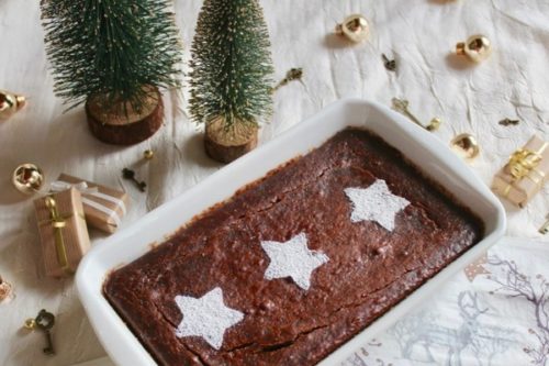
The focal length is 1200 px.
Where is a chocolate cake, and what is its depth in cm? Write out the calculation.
Pixel: (322, 270)
Endpoints: (131, 326), (450, 198)
Apparent size = √((450 - 131)² + (326 - 198)²) = 344 px
True size ≈ 24.6 cm
Depth = focal length × true size / apparent size = 1200 × 24.6 / 344 = 85.8 cm
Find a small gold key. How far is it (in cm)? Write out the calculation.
Pixel: (406, 112)
Endpoints: (393, 102), (437, 129)
Apparent size = √((437 - 393)² + (129 - 102)²) = 52 px
True size ≈ 4.3 cm
Depth = focal length × true size / apparent size = 1200 × 4.3 / 52 = 99.2 cm
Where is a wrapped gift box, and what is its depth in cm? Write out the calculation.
Pixel: (62, 231)
Endpoints: (60, 192), (64, 275)
Apparent size = √((64 - 60)² + (275 - 192)²) = 83 px
True size ≈ 6.1 cm
Depth = focal length × true size / apparent size = 1200 × 6.1 / 83 = 88.2 cm
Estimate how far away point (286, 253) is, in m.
0.858
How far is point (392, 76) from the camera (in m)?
1.020
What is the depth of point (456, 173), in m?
0.884
